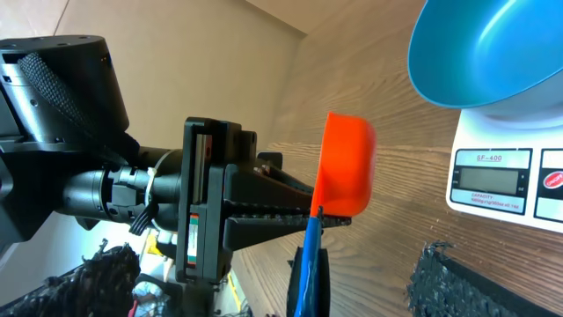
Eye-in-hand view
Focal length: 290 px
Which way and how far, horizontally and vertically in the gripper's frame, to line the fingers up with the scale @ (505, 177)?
19.8 centimetres right, then 4.9 centimetres down

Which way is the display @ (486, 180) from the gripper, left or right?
right

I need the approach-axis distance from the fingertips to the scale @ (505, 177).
approximately 14.9 centimetres

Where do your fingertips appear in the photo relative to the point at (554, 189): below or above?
below

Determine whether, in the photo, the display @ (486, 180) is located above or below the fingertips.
above

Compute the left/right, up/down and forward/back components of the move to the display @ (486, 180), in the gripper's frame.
19.2 centimetres right, then 5.8 centimetres down, then 16.1 centimetres forward

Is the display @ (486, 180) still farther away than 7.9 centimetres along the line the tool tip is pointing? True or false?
true

